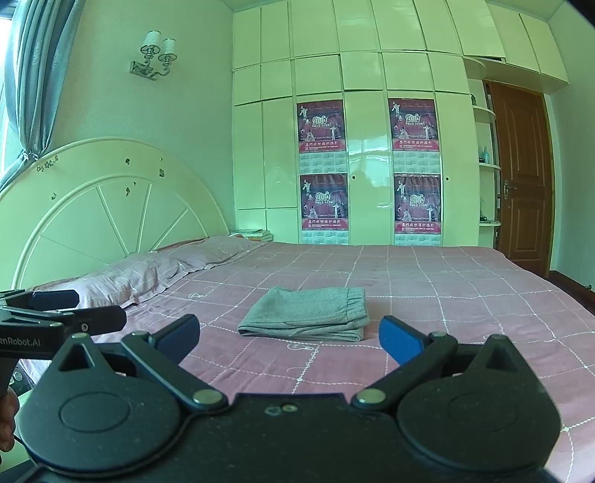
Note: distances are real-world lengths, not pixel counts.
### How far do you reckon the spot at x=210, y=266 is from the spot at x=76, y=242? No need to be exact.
approx. 66 cm

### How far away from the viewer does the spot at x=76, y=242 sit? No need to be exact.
approx. 96 cm

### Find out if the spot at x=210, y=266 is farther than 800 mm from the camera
yep

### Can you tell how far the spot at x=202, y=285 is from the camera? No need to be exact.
approx. 102 cm

